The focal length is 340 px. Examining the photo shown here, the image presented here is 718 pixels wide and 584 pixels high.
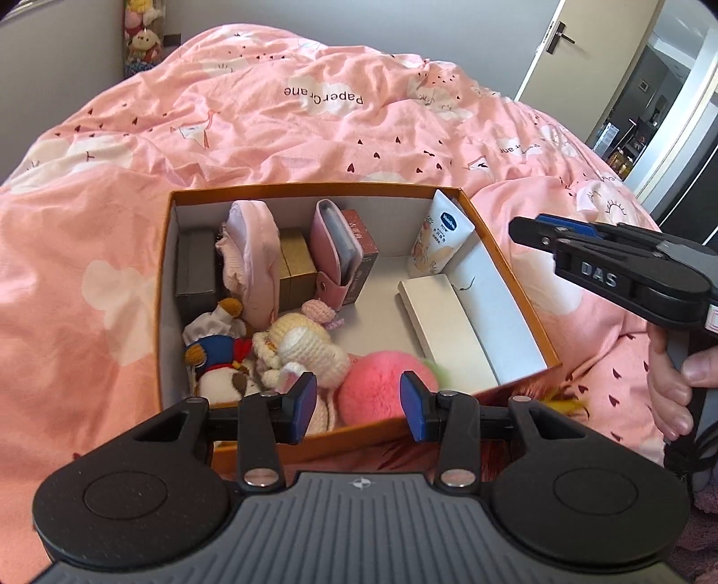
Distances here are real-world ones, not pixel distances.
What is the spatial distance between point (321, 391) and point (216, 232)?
0.18m

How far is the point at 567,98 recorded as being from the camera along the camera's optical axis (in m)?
1.71

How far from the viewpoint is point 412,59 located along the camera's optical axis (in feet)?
3.15

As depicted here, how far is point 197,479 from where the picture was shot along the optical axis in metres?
0.06

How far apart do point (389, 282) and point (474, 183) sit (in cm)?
28.3

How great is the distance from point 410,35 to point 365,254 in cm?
204.7

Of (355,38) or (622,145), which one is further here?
(622,145)

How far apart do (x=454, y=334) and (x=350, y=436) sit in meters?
0.19

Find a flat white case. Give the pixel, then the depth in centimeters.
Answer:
(444, 324), 34.9 centimeters

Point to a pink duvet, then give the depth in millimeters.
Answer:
[278, 135], 498 millimeters

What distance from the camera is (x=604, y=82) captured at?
153.5cm

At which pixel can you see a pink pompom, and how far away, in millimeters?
(382, 391), 245 millimeters

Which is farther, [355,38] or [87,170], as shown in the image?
[355,38]

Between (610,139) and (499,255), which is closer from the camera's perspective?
(499,255)

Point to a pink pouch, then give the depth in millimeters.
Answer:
[249, 256], 236 millimeters

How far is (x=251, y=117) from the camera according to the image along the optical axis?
52.2cm

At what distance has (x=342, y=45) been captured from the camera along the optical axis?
161.8 cm

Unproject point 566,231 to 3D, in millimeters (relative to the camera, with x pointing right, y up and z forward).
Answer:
(122, 40, 167)

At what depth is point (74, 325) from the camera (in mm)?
188

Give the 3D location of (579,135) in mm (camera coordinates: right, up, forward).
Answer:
(1709, 1280, 1958)

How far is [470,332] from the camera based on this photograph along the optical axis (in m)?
0.35
